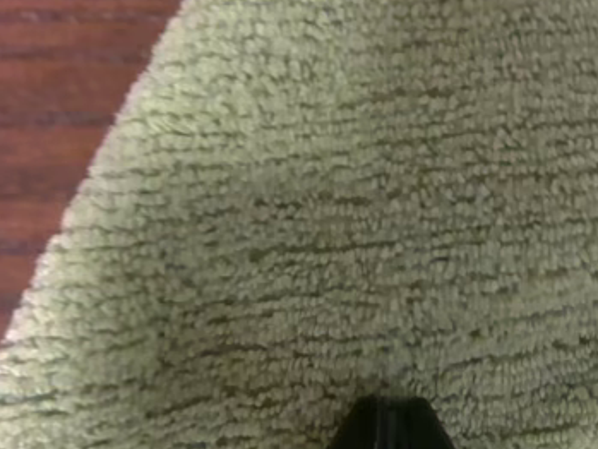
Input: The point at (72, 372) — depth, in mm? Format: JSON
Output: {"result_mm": 101}
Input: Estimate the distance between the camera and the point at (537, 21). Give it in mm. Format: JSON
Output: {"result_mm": 92}
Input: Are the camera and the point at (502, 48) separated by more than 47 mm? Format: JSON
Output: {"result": true}
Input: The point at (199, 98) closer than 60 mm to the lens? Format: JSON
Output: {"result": false}
